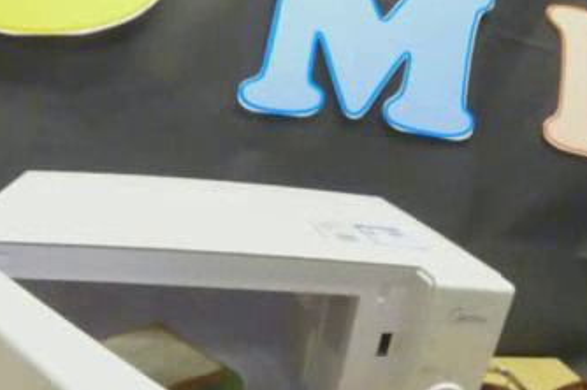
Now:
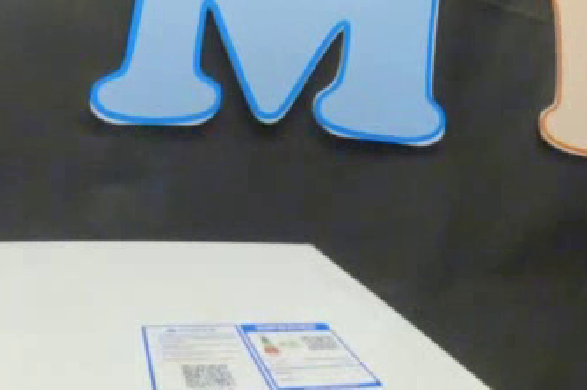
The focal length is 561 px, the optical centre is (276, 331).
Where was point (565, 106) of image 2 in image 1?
[565, 115]
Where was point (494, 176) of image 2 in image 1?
[508, 165]
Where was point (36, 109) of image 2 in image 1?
[199, 96]
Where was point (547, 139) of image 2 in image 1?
[549, 140]
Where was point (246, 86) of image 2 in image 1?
[340, 93]
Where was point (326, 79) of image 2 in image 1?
[393, 91]
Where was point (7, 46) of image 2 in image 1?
[183, 51]
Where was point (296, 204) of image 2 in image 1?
[370, 173]
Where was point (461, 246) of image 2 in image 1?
[481, 212]
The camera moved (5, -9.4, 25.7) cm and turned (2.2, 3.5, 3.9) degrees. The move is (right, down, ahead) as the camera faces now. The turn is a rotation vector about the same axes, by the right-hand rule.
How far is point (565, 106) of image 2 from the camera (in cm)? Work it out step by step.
Same point in image 1: (565, 115)
Lens distortion: too large to triangulate
Depth by eye ≈ 57.7 cm
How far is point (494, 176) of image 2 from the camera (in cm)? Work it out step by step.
Same point in image 1: (508, 165)
Lens distortion: too large to triangulate
Depth by eye ≈ 59.2 cm
